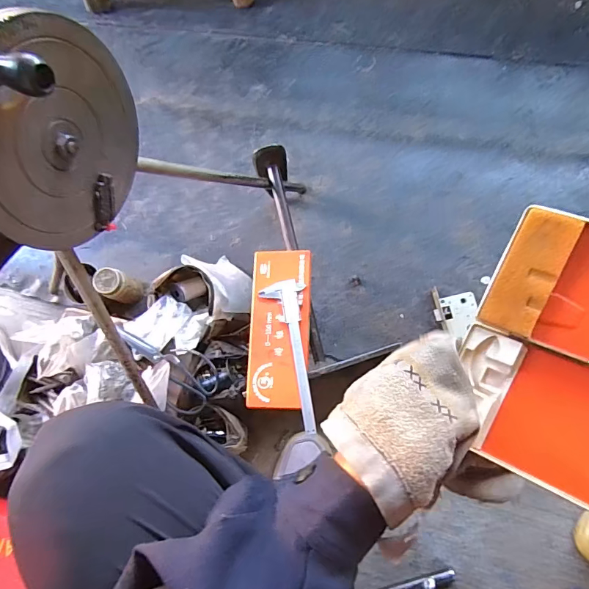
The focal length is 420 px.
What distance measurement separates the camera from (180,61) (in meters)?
0.911

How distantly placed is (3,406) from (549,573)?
867 millimetres

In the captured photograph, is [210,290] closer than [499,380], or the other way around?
[499,380]

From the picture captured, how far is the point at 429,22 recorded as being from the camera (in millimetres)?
873

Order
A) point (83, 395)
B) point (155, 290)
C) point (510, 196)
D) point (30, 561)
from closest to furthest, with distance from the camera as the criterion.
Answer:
point (30, 561)
point (83, 395)
point (155, 290)
point (510, 196)

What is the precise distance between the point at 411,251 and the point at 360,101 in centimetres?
30.8

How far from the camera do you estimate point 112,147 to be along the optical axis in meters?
0.400

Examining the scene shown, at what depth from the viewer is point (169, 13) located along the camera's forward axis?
0.950m

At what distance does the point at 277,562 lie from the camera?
0.808 ft

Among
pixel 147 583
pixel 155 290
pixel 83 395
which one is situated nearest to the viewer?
pixel 147 583

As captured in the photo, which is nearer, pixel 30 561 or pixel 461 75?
pixel 30 561

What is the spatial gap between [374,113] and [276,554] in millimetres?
775

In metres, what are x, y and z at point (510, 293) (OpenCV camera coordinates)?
(0.153, 0.001, 0.299)

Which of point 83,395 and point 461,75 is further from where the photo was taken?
point 461,75

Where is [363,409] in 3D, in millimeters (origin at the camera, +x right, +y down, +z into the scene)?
(48, 81, 286)

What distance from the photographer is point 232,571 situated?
0.775 ft

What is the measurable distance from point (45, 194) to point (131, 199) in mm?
490

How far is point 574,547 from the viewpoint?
1.932ft

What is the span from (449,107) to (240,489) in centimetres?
79.1

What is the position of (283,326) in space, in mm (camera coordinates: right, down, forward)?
(-17, 51, 620)

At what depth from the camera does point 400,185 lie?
31.32 inches

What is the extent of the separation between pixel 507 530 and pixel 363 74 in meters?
0.839

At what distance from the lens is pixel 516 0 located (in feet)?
2.803
